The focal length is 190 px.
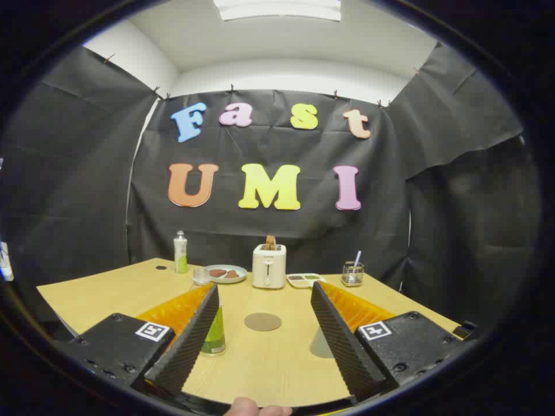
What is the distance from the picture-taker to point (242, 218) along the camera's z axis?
3.209 feet

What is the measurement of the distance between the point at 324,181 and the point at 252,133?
1.754ft

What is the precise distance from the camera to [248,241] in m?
0.96

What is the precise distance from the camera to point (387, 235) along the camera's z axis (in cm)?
100.0

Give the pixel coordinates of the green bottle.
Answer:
(214,335)

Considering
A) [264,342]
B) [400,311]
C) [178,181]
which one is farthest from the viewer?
[178,181]

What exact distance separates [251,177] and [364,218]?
713mm

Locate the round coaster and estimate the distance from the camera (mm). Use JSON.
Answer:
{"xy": [263, 321], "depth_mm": 376}

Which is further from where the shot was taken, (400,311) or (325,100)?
(325,100)

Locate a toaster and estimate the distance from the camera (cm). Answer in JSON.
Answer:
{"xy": [269, 266], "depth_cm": 63.3}

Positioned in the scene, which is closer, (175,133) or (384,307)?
(384,307)

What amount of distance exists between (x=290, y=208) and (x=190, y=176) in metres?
0.61

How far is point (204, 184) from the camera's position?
38.79 inches

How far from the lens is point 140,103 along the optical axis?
2.570ft

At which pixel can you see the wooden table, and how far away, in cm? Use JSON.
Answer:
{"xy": [123, 295], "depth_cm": 35.0}

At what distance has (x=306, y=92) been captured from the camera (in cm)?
107.0

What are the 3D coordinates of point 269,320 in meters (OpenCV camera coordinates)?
(-0.015, 0.322, 0.384)

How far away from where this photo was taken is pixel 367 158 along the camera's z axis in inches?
40.67

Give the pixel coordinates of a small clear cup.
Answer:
(202, 277)

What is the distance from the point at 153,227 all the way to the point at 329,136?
1231mm

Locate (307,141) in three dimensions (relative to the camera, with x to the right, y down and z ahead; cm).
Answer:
(18.2, -45.5, 104.5)

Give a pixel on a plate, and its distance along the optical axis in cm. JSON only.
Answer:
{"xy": [226, 274], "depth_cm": 76.0}

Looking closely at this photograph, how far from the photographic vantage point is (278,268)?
640 mm
